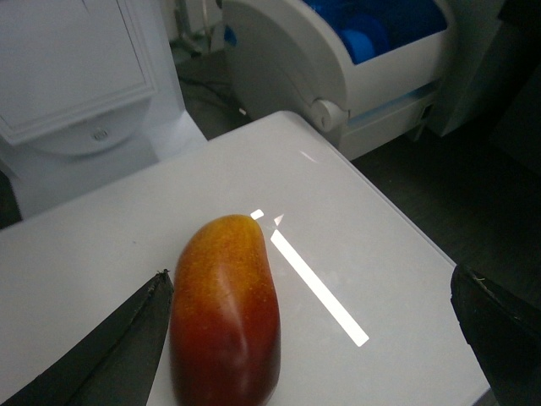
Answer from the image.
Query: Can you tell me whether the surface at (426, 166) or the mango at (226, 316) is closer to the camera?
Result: The mango at (226, 316).
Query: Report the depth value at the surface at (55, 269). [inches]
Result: 9 inches.
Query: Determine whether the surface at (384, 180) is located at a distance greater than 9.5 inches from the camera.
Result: Yes.
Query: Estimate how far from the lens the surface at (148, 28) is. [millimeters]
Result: 305 millimeters.
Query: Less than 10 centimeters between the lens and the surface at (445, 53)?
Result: No.
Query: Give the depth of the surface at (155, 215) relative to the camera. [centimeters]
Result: 27 centimeters.
